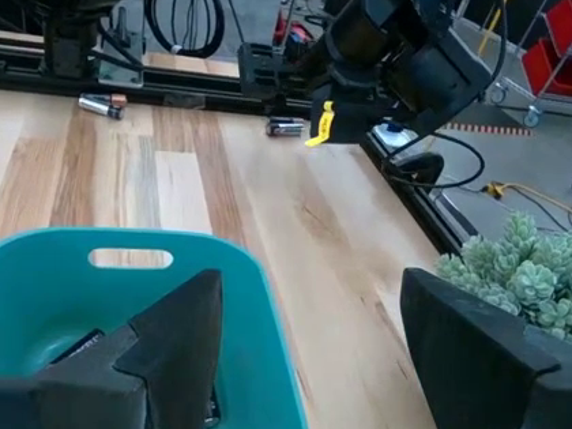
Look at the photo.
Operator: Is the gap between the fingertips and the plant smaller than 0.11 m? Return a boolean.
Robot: False
